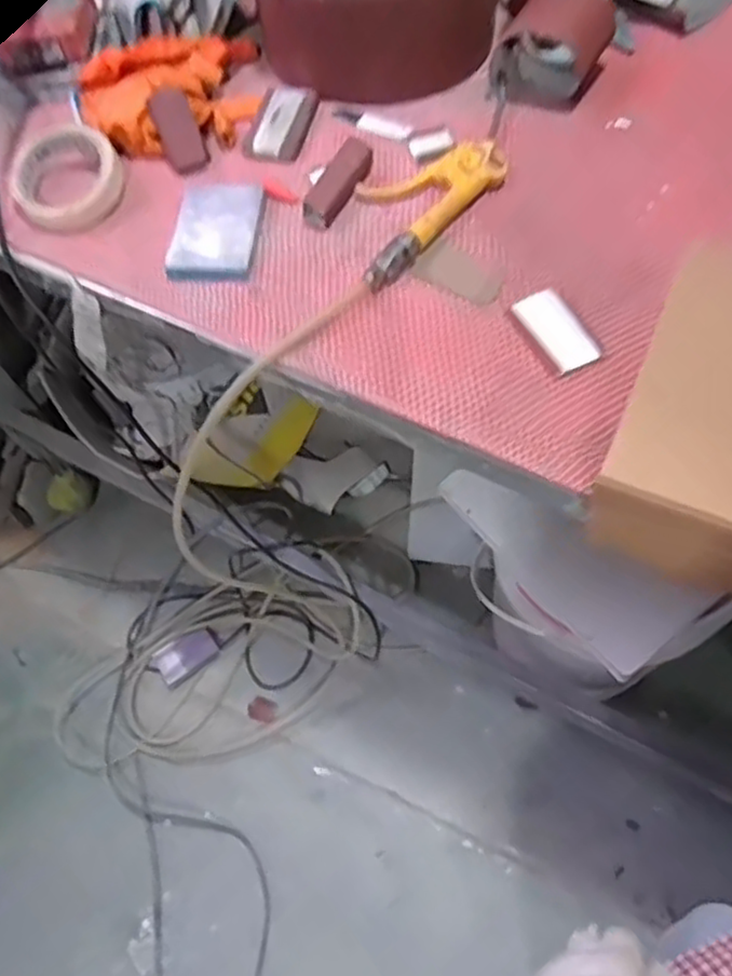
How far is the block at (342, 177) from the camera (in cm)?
61.6
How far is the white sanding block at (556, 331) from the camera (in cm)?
54.7
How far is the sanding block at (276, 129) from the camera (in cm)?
66.9
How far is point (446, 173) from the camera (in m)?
0.609
